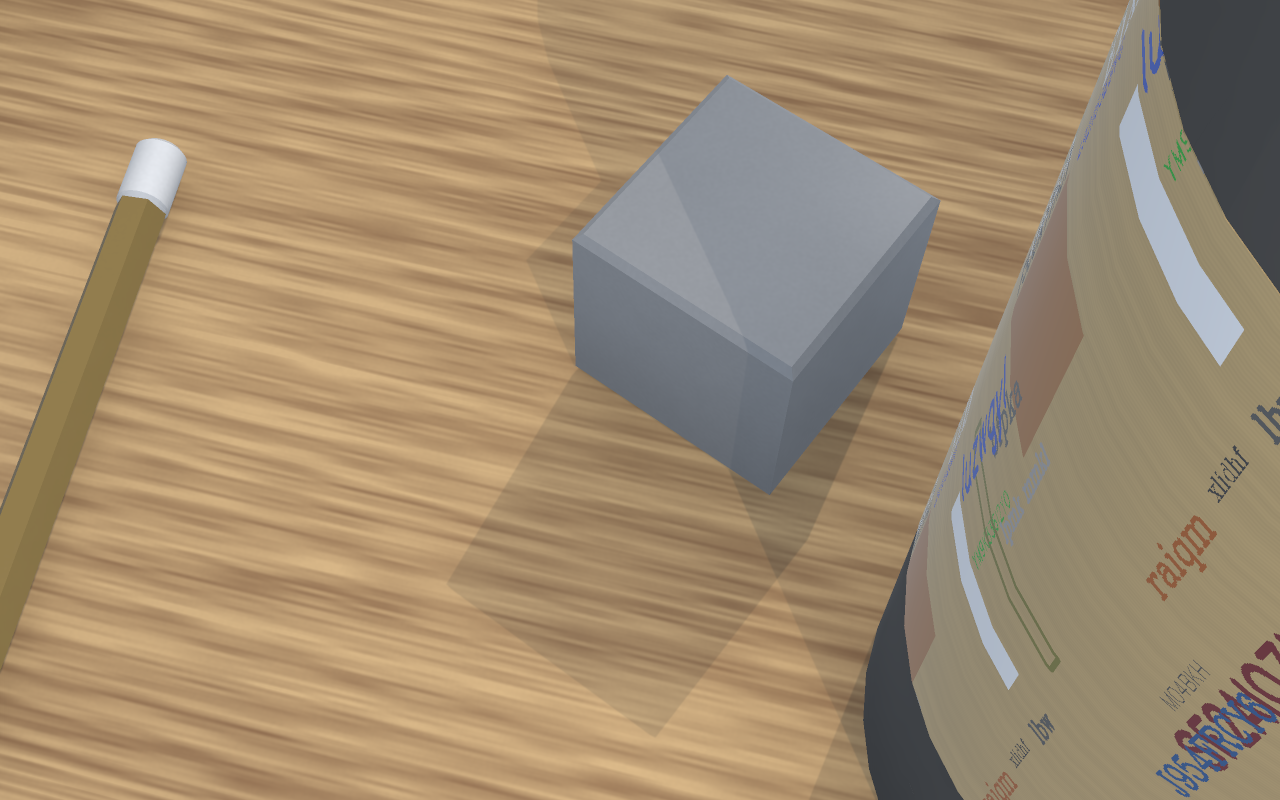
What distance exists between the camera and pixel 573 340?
0.287m

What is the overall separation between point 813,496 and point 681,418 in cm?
2.5

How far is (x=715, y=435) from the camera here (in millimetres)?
268

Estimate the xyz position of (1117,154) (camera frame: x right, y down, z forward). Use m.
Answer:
(0.037, -0.019, 0.130)

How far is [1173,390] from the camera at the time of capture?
126 millimetres

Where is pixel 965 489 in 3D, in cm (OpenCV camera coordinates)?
(3.6, 1.0, 18.3)

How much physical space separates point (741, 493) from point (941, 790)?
0.071 m

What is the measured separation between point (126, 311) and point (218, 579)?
0.167 ft

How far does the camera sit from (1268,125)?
0.105 m

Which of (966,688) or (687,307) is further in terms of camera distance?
(687,307)

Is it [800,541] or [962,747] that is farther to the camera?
[800,541]

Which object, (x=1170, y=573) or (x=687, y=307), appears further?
(x=687, y=307)

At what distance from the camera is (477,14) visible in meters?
0.322

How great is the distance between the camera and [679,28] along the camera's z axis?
0.321m

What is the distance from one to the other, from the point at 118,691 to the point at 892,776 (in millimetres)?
118

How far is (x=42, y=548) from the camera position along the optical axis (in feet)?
0.856

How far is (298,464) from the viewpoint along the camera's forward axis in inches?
10.80
